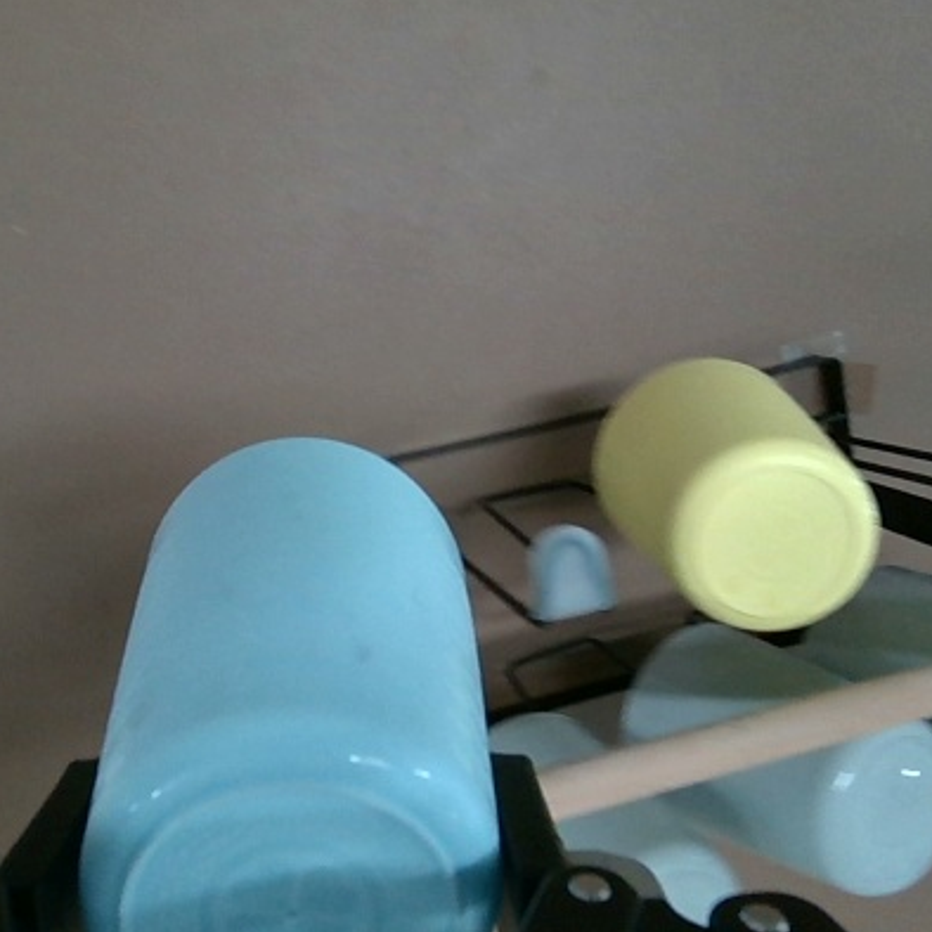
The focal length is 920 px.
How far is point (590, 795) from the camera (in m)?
0.235
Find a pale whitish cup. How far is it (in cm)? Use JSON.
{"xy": [859, 812], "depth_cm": 26.3}
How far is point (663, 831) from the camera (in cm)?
30.1
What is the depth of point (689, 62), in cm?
38.6
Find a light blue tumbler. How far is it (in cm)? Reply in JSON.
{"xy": [292, 840], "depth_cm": 11.7}
